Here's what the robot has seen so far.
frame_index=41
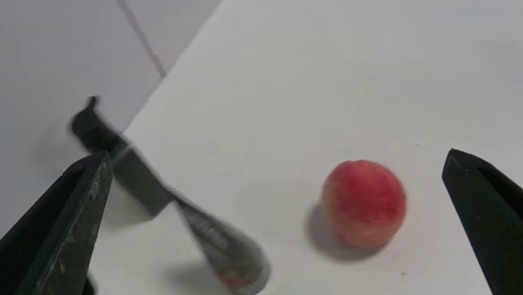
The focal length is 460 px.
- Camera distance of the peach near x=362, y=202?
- 0.378 metres
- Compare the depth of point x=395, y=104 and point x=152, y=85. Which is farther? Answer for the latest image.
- point x=152, y=85
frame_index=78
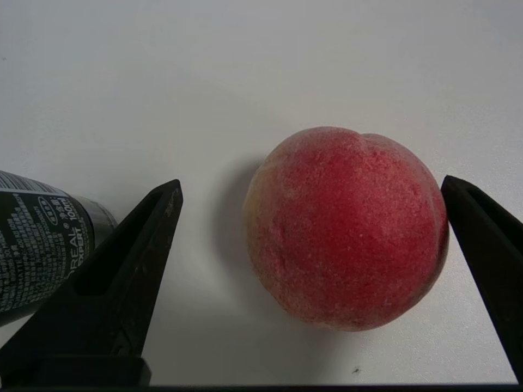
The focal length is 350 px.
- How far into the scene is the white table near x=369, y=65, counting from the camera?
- 0.185 metres
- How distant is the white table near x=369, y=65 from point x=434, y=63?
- 0.035 metres
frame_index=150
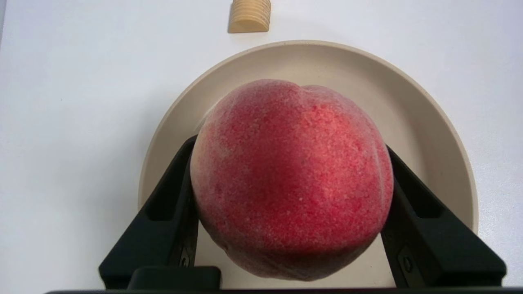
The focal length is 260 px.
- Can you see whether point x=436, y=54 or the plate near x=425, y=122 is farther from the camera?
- point x=436, y=54
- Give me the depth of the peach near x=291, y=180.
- 0.067 metres
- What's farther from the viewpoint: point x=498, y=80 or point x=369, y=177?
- point x=498, y=80
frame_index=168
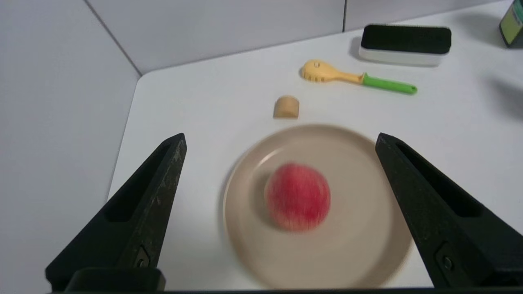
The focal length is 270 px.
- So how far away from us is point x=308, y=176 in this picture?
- 0.267 metres
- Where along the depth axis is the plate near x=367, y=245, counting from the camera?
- 0.286 metres
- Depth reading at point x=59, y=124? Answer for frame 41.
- 0.518 metres
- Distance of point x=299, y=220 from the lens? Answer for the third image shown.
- 0.065 metres
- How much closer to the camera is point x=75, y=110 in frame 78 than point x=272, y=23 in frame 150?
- 0.050 metres
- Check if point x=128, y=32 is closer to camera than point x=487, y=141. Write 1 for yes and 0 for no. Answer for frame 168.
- 0
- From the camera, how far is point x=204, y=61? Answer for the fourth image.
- 0.517 metres
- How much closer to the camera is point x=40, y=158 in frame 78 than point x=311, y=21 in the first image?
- 0.434 metres
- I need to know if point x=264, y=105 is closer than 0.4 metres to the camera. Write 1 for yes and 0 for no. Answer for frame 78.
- 1
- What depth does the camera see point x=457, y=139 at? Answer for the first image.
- 0.463 metres
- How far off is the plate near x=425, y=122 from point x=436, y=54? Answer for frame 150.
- 0.076 metres
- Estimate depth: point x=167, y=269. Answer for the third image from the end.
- 0.174 metres
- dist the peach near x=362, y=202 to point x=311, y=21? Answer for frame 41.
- 0.326 metres
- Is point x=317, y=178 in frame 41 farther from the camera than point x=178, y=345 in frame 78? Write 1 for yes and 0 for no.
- 1
